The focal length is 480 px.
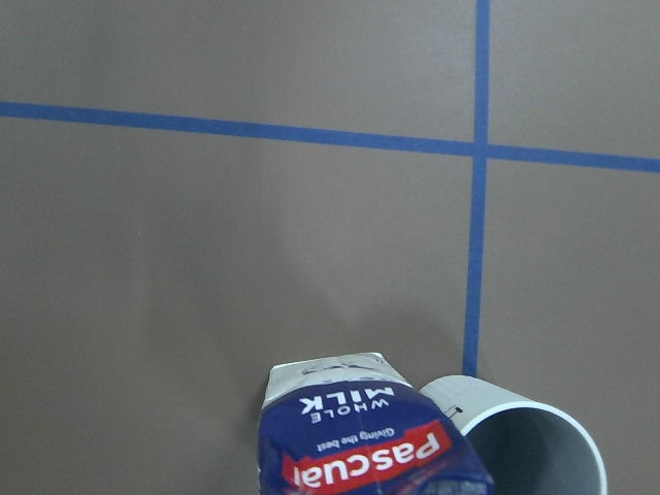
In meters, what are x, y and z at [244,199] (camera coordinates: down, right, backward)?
(-0.034, -0.057, -0.317)

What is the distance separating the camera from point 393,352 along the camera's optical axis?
12.51 inches

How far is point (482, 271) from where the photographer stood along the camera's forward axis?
12.87 inches

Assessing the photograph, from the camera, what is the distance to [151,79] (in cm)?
31.8

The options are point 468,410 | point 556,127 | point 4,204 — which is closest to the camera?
point 468,410

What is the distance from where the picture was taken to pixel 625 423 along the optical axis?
1.070 feet

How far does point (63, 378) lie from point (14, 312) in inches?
2.03

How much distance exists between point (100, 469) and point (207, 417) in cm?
7.2

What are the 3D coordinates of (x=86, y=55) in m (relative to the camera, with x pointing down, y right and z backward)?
(-0.129, -0.162, -0.316)

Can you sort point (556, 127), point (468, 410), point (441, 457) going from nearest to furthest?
point (441, 457) < point (468, 410) < point (556, 127)

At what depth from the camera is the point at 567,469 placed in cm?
25.2

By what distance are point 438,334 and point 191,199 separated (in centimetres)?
18.7

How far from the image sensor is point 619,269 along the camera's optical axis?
0.334m

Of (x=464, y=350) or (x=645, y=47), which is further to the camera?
(x=645, y=47)

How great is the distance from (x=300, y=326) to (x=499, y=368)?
0.137 metres

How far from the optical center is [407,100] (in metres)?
0.331

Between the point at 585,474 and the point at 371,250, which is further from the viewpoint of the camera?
the point at 371,250

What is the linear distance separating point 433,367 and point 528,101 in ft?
0.648

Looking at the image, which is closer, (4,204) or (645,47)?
(4,204)

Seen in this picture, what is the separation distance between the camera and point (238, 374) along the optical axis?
0.309m

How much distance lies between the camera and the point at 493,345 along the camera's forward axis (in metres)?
0.323

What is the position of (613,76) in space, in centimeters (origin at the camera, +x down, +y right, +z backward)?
(-12.5, 20.4, -34.5)

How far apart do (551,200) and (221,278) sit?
0.232 metres
